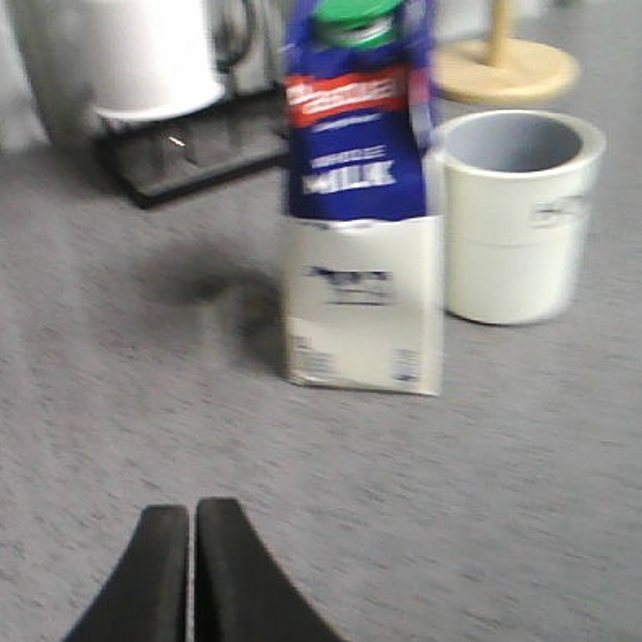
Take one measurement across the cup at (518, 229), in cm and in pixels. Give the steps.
True size ≈ 12.2 cm
Opposite edges: (518, 110), (518, 322)
Size in pixels = 322 - 110 = 212 px
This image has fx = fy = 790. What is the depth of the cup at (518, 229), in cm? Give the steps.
Depth = focal length × true size / size in pixels = 790 × 12.2 / 212 = 45.5 cm
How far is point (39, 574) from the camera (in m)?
0.355
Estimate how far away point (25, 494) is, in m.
0.395
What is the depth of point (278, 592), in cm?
8.7
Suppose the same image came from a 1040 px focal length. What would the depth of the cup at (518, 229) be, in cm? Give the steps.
Depth = focal length × true size / size in pixels = 1040 × 12.2 / 212 = 59.8 cm
